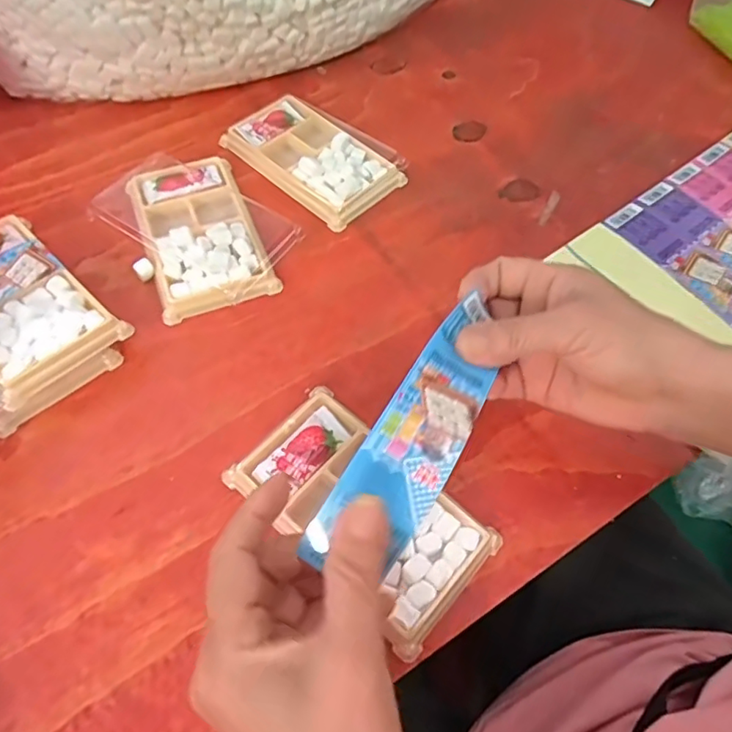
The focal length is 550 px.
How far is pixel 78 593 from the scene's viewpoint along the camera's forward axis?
28.3 cm

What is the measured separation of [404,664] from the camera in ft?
0.890

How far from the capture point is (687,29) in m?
0.556

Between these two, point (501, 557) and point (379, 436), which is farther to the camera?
point (501, 557)

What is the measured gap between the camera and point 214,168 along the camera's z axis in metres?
0.425

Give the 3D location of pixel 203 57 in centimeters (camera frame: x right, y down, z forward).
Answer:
(-12.9, -24.5, 44.0)

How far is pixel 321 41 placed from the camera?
0.481 meters

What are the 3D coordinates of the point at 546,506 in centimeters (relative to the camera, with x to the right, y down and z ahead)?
(10.4, 8.1, 31.8)

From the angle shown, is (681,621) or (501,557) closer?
(501,557)

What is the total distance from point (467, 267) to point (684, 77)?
1.058ft

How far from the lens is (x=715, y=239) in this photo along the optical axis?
0.412 meters

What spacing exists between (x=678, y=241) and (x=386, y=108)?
25.9cm

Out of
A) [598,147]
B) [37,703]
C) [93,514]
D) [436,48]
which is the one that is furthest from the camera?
[436,48]

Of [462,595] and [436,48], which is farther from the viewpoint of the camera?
[436,48]

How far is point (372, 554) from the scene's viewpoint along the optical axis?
7.89 inches

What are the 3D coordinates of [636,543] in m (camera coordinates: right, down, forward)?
(0.179, 0.117, 0.366)

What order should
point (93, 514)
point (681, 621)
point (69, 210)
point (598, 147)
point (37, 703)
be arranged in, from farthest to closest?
point (598, 147)
point (69, 210)
point (681, 621)
point (93, 514)
point (37, 703)

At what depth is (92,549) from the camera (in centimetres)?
29.4

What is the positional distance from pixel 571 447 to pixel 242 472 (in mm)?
195

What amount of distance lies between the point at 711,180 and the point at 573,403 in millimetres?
282

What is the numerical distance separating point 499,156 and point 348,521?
36.3 cm

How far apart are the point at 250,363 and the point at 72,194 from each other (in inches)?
7.94

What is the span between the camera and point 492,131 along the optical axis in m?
0.474
